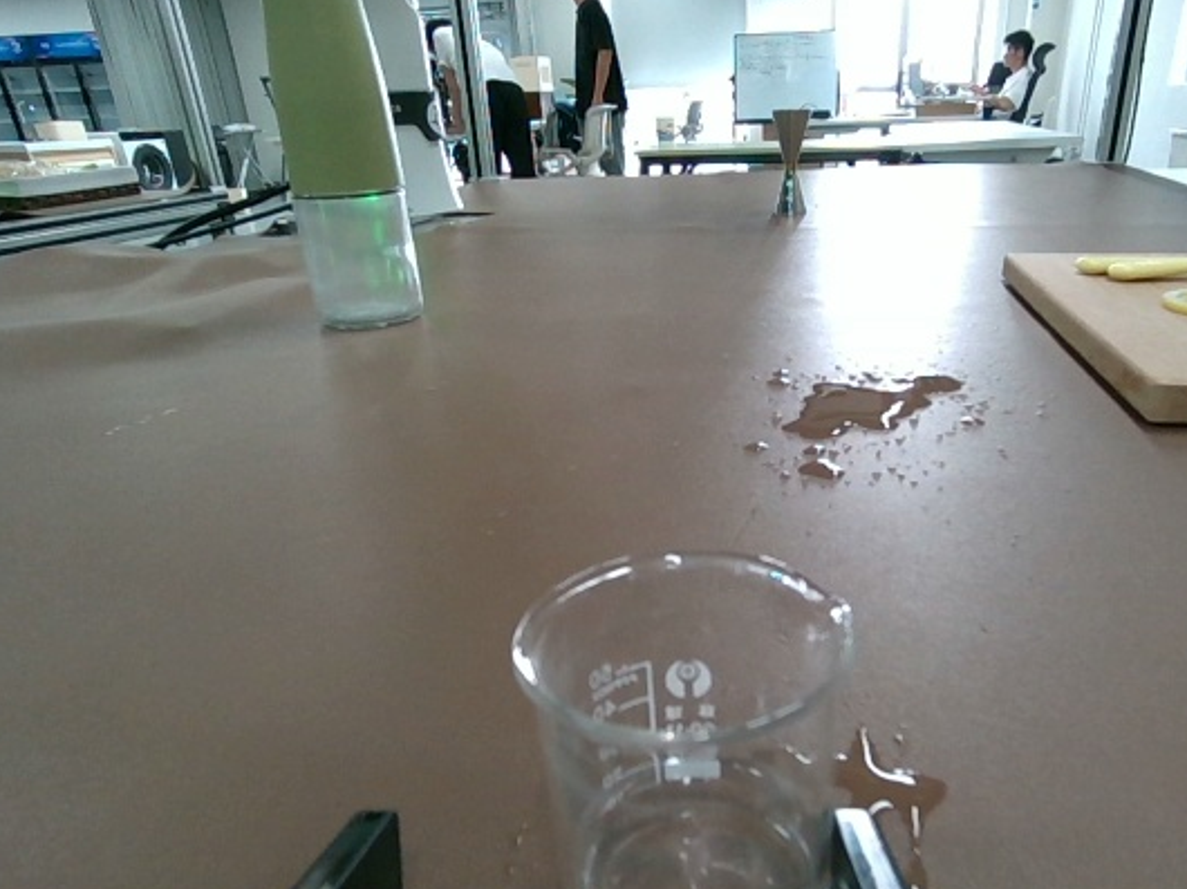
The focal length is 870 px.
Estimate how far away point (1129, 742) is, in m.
0.19
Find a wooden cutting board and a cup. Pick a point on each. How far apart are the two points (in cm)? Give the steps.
Wooden cutting board: pixel (1183, 370), depth ~ 36.2 cm
Cup: pixel (681, 672), depth ~ 19.3 cm
Offset across the image ~ 23.3 cm
Depth offset = 36.2 - 19.3 = 16.9 cm
Distance = sqrt(offset across the image**2 + depth offset**2) = sqrt(23.3**2 + 16.9**2) = 28.8 cm
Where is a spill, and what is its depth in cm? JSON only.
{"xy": [905, 796], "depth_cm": 17.5}
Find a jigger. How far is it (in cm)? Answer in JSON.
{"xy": [791, 122], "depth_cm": 100.9}
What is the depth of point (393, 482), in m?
0.34
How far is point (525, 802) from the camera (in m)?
0.18
